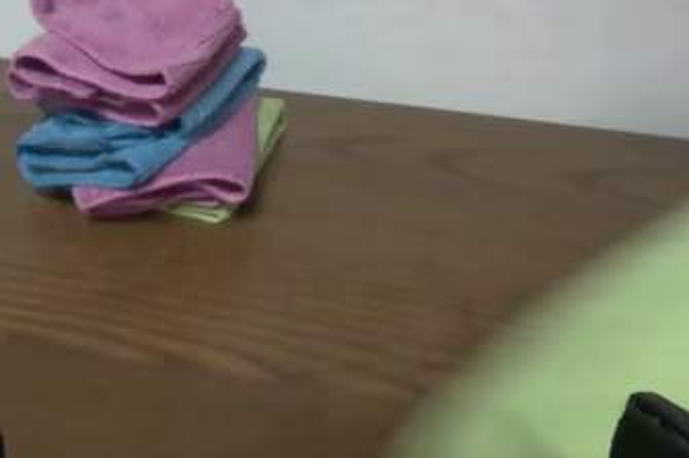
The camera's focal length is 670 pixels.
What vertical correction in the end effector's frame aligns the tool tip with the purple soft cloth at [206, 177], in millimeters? 101 millimeters down
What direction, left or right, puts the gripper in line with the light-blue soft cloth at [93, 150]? Left
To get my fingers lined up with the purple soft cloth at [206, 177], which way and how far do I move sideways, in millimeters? 57 millimeters to the left
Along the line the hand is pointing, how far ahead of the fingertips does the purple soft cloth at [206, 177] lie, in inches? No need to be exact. 12 inches
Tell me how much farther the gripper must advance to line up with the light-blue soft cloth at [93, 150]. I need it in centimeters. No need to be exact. 30 centimeters
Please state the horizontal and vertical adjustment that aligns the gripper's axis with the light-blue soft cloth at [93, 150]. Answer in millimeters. 125 millimeters to the left and 85 millimeters down
